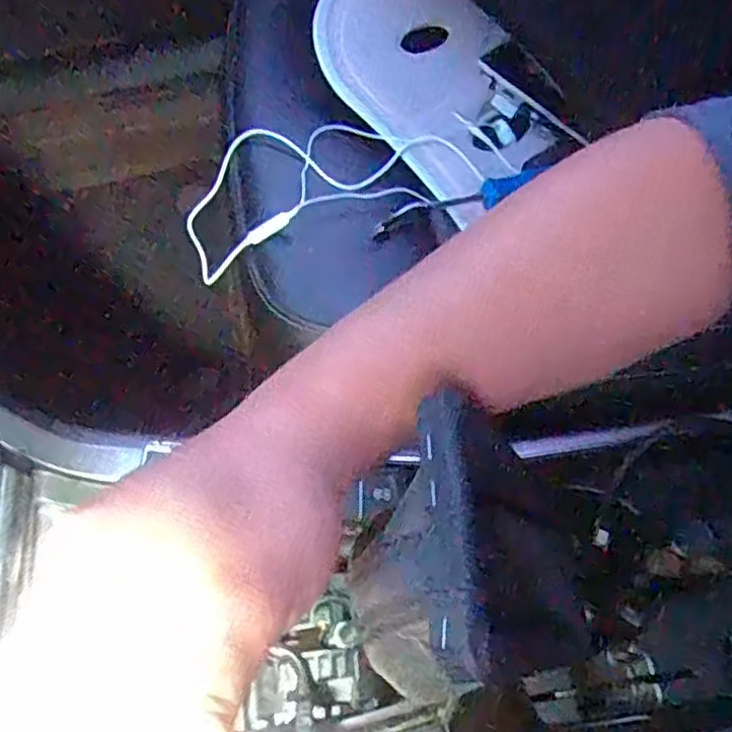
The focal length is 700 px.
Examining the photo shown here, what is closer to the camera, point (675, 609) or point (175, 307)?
point (675, 609)

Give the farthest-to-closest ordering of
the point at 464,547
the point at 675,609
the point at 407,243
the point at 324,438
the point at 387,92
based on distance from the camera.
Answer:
the point at 387,92 > the point at 407,243 > the point at 675,609 > the point at 324,438 > the point at 464,547

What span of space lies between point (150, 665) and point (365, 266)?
27.1 centimetres

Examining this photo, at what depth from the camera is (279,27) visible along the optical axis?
0.497 metres

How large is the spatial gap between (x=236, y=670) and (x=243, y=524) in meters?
0.041

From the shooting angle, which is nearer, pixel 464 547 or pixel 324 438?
pixel 464 547

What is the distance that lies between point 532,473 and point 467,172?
0.227 metres

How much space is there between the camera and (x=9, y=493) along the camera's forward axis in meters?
0.320

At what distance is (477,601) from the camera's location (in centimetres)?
20.1

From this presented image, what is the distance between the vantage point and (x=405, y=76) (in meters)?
0.535

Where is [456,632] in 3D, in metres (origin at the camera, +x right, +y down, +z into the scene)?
(0.026, 0.076, 0.200)

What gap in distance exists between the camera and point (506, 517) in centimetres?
40.9

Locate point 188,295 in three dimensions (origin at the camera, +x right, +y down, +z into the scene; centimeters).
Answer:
(-13.0, -5.2, 51.3)

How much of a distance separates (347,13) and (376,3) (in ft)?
0.073

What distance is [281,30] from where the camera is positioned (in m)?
0.496

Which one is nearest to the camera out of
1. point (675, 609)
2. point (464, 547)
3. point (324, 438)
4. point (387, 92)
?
point (464, 547)

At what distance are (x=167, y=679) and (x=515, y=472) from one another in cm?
21.4

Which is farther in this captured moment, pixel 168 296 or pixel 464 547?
pixel 168 296

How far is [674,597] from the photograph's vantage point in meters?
0.385

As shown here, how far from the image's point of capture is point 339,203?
463 mm

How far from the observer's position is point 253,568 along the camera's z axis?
209 mm

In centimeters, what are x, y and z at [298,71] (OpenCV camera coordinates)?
(-4.8, -21.2, 50.3)
